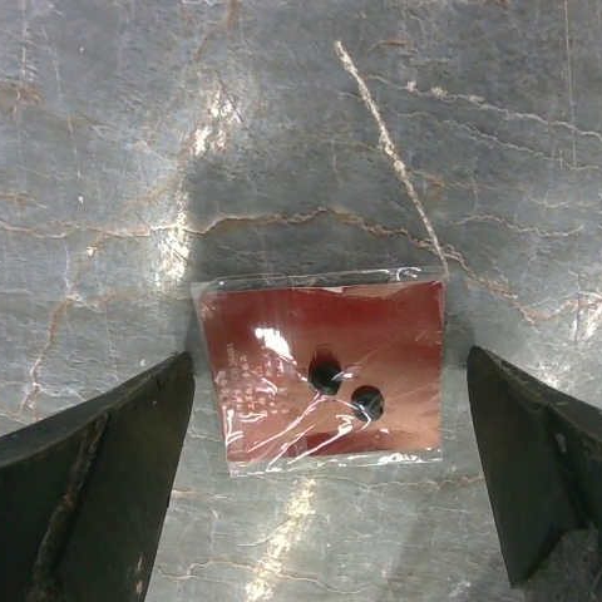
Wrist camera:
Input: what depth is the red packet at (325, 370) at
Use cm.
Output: Roughly 15.1cm from the viewpoint.
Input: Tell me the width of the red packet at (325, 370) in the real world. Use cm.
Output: Approximately 7.0cm.
